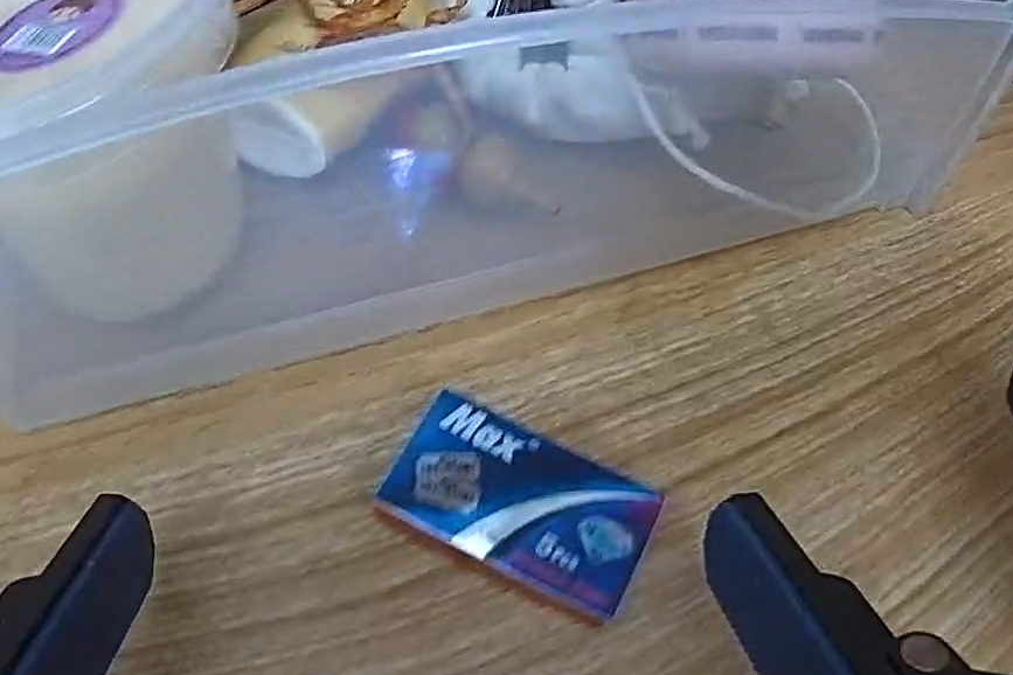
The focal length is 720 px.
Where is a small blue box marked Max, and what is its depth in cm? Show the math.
Location: (519, 526)
Opposite edges: (402, 447), (639, 563)
Size in pixels = sqrt((639 - 402)^2 + (563 - 447)^2) = 264 px
Physical size ≈ 4.8 cm
Distance from the camera = focal length * physical size / size in pixels = 720 * 4.8 / 264 = 13.1 cm
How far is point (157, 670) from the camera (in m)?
0.109
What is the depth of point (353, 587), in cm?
12.0
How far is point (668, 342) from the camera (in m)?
0.153
